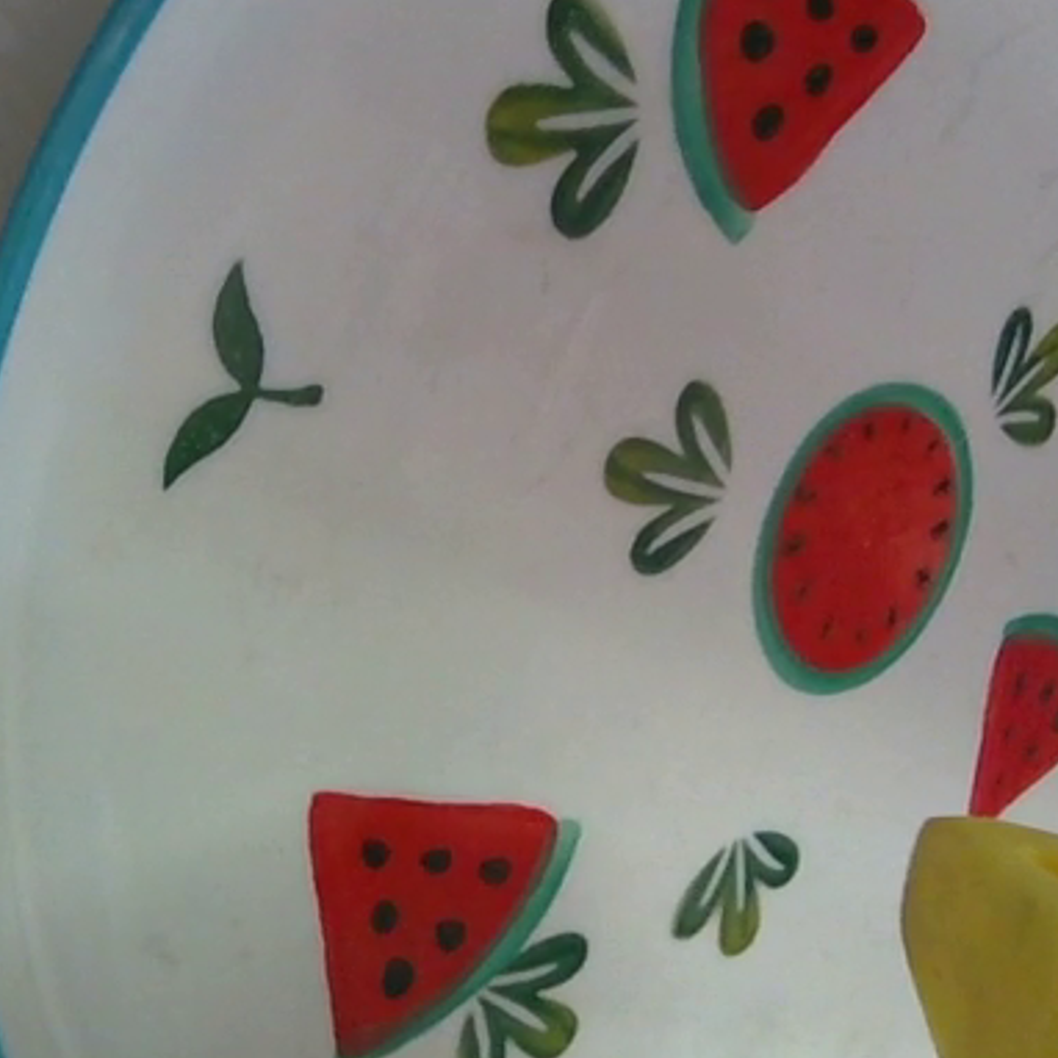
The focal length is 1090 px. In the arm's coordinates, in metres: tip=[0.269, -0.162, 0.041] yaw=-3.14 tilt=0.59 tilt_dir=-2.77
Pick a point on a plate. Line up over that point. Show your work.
Plate: pixel (635, 389)
Going straight down, the gripper lands at: (347, 781)
Gap right in the picture ≈ 0.036 m
Gap up in the picture ≈ 0.037 m
Picture right, in the arm's axes = (cos(yaw), sin(yaw)) = (cos(-3.14), sin(-3.14)) = (-1.000, -0.002)
Picture up, in the arm's axes = (-sin(yaw), cos(yaw)) = (0.002, -1.000)
Move = gap right × picture right + gap up × picture up = 0.036 × (-1.000, -0.002) + 0.037 × (0.002, -1.000) = (-0.036, -0.037) m
Goal = tip + move = (0.269, -0.162) + (-0.036, -0.037) = (0.233, -0.199) m
Distance to move = √((-0.036)² + (-0.037)²) = 0.052 m
Lined up before the move (within 0.02 m)? 0.052 ≥ 0.02, so no
